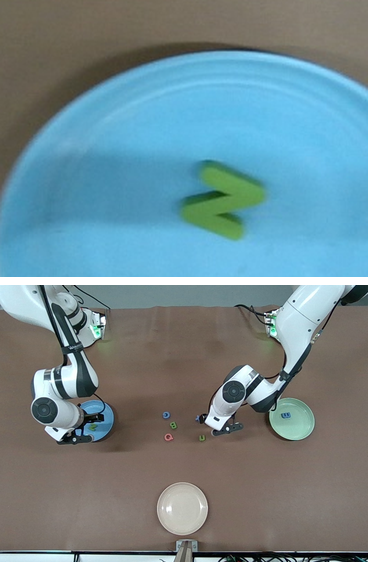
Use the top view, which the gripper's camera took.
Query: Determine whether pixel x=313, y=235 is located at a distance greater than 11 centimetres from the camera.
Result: Yes.
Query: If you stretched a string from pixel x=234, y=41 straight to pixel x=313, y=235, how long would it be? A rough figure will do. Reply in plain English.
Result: It comes to 10 centimetres.
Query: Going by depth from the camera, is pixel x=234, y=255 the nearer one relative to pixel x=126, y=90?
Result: No.
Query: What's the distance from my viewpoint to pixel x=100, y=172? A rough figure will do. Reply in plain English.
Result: Roughly 23 centimetres.
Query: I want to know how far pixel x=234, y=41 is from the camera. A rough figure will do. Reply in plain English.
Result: It's about 22 centimetres away.
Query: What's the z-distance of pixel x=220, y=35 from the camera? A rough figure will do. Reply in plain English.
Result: The depth is 22 centimetres.
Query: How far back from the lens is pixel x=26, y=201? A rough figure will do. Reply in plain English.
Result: The camera is 23 centimetres from pixel x=26, y=201.
